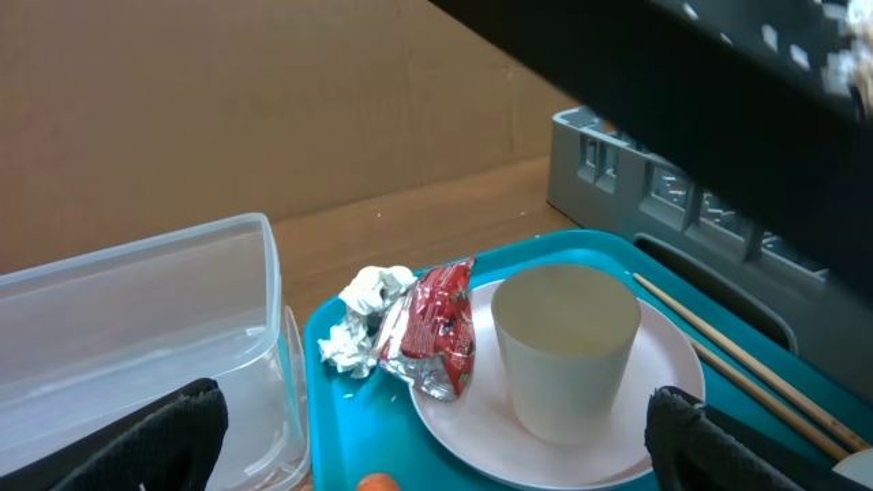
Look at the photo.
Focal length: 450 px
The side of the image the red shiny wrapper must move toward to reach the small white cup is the right.
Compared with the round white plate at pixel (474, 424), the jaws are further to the left in the image.
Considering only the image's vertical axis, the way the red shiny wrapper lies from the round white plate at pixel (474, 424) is up.
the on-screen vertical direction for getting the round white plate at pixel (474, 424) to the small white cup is up
